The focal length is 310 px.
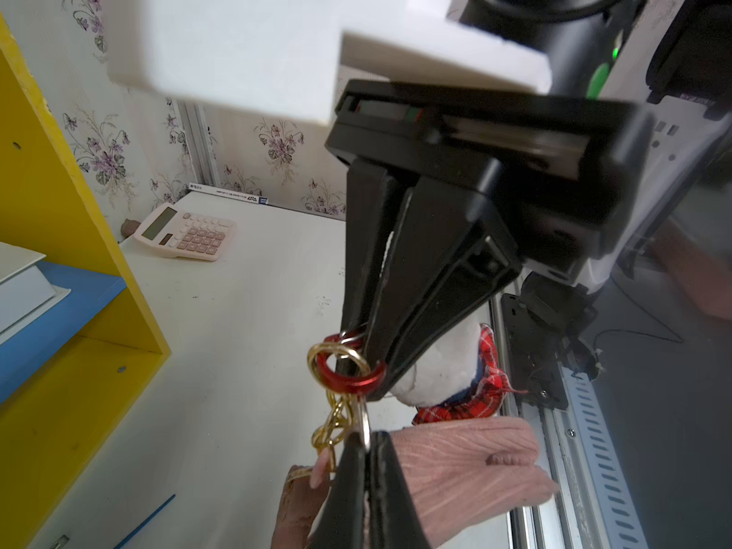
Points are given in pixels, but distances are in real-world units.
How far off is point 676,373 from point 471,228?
628 mm

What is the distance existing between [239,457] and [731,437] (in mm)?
642

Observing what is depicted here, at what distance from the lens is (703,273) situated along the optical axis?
1.923 feet

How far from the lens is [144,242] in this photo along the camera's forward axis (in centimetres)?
55.2

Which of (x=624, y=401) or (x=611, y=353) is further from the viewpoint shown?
(x=611, y=353)

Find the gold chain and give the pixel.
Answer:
[331,423]

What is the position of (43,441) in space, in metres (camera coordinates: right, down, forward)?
(-0.346, 0.168, 0.336)

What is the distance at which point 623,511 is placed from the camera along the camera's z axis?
0.343 meters

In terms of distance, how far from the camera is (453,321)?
4.86 inches

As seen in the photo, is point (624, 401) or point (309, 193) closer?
point (624, 401)

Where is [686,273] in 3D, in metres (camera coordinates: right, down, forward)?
(0.658, -0.002, 0.623)

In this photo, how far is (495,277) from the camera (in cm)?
11.4

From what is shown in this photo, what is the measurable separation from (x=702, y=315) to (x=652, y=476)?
0.393m

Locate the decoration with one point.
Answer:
(440, 375)

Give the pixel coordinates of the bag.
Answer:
(459, 456)

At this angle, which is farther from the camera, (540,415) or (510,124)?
(540,415)

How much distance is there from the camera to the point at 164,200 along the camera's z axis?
72.5 centimetres

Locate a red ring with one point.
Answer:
[346, 382]

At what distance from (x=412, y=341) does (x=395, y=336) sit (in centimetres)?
1.8

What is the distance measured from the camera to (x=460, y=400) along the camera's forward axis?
154 mm

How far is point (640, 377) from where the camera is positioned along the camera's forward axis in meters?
0.471
